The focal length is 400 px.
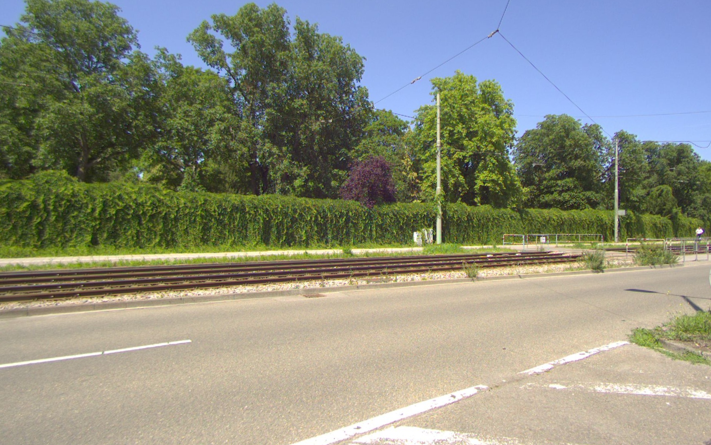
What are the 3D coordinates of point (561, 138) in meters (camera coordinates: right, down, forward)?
(23.84, -9.40, 46.34)

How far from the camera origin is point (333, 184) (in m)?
28.8

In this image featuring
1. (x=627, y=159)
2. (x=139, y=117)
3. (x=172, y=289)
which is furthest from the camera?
(x=627, y=159)

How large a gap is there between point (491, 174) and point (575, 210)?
1343 centimetres

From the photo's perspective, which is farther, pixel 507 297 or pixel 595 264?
pixel 595 264

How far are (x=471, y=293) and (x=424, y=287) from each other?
51.8 inches

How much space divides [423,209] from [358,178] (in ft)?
18.3

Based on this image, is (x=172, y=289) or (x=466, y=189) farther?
(x=466, y=189)

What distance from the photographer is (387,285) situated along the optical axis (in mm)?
9799

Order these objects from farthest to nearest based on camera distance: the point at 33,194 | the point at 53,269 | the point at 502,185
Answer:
the point at 502,185 → the point at 33,194 → the point at 53,269

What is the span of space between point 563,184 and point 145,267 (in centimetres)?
4510

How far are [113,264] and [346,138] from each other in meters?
22.2

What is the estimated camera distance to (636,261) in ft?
52.0

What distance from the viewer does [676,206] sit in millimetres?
60172

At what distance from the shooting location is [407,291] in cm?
926

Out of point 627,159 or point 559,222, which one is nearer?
point 559,222

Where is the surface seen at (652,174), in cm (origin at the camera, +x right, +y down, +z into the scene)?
(4410, -684, 5973)

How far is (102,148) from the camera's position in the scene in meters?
28.3

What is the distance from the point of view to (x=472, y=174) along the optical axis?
35.9 metres

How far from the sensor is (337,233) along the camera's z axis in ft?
79.6

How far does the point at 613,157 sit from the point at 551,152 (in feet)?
23.8

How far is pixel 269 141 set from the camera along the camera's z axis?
86.6ft

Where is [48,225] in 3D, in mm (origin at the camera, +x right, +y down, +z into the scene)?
(-12894, 144, 16343)
